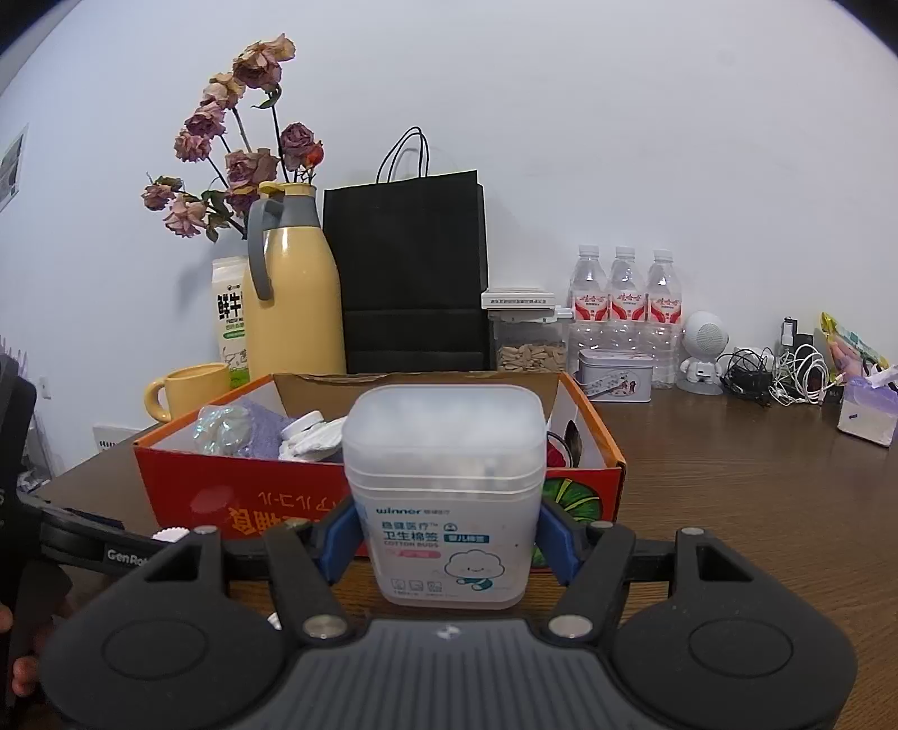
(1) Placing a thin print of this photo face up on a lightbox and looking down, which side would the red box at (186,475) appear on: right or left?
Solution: left
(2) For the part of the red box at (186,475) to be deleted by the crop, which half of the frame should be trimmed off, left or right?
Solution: left
